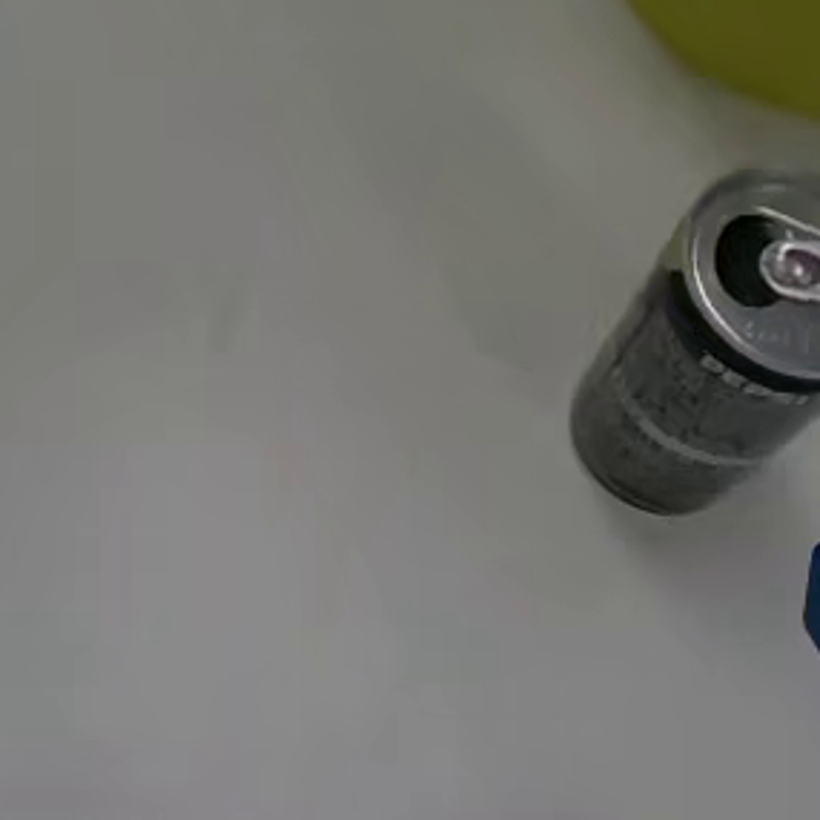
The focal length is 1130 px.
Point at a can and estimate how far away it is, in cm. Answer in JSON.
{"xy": [761, 308], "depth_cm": 23.8}
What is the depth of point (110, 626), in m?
0.282
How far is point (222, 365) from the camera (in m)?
0.320
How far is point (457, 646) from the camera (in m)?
0.292
